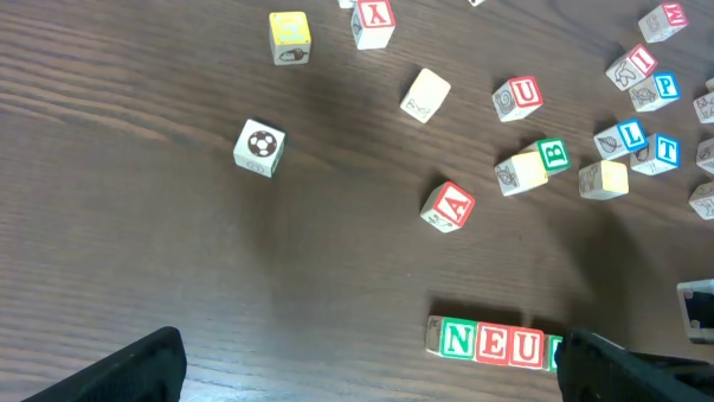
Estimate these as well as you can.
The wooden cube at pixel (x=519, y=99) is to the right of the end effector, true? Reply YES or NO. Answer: YES.
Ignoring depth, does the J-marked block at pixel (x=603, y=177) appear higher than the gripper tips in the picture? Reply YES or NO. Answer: YES.
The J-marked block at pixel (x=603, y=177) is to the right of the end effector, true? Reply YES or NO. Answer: YES.
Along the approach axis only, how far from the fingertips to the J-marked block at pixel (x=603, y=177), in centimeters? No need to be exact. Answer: 27
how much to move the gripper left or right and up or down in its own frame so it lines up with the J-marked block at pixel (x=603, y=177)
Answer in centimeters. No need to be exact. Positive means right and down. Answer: [22, 6]
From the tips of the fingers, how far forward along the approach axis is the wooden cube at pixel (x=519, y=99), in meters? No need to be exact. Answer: 0.30
